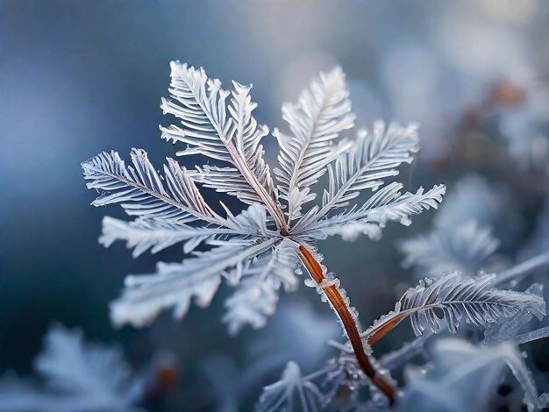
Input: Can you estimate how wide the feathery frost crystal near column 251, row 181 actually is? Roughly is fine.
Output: 5 centimeters
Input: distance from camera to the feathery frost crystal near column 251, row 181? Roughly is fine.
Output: 12 centimeters
